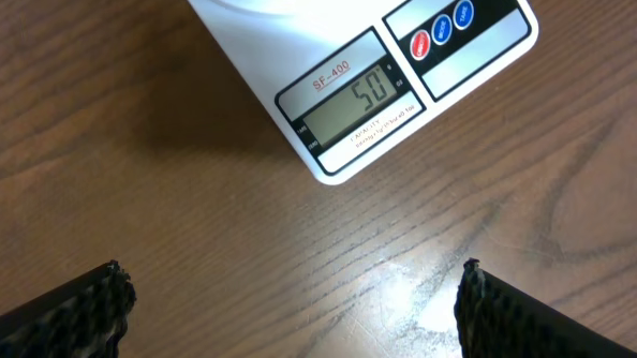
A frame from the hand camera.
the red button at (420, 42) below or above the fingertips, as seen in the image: Above
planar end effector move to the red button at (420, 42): Right by 7cm, up by 5cm
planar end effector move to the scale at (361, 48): Right by 4cm, up by 5cm
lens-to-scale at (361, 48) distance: 19cm
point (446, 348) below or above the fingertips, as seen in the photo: Below
